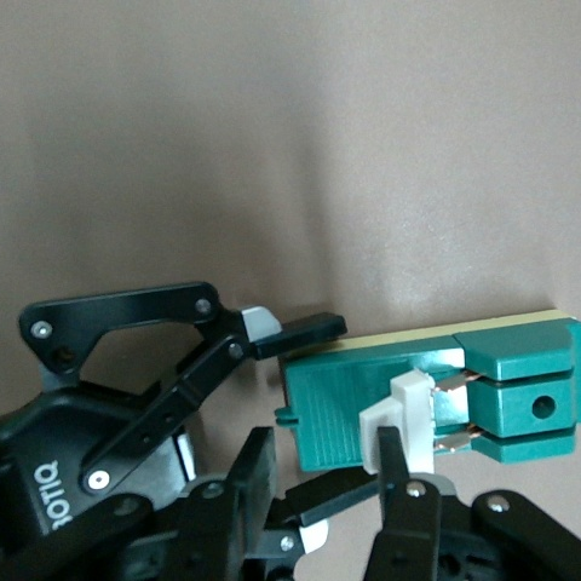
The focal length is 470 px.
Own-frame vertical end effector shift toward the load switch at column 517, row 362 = up
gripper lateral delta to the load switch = 69 mm to the right
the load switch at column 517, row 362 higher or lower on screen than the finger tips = higher
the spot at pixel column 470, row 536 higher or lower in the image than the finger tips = lower
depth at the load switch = 164 mm
